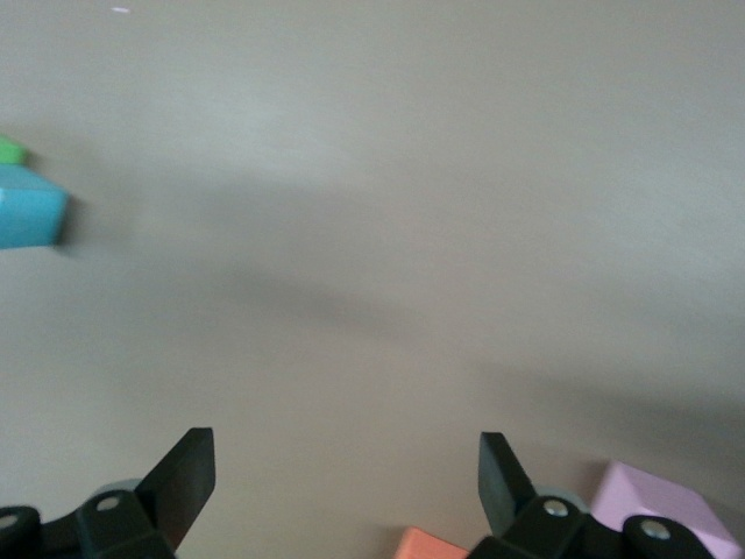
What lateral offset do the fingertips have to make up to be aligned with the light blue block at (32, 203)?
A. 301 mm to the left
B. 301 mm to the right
A. 301 mm to the left

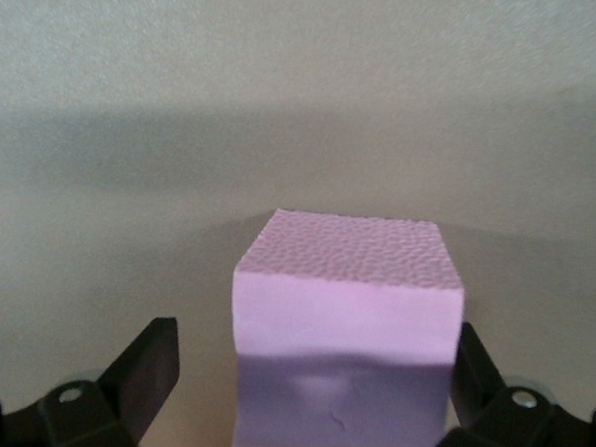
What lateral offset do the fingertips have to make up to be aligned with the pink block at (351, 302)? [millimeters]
13 mm to the right

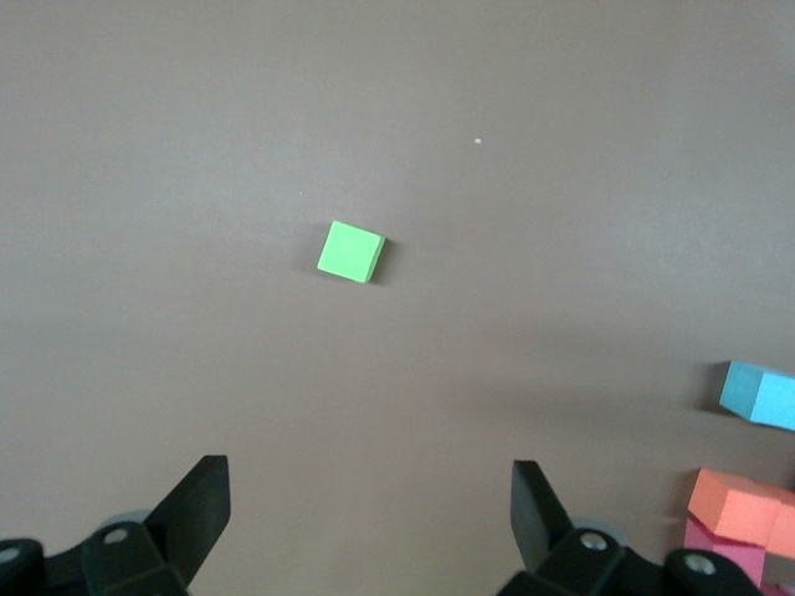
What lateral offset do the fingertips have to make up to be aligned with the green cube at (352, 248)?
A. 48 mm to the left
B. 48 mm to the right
A. 48 mm to the left

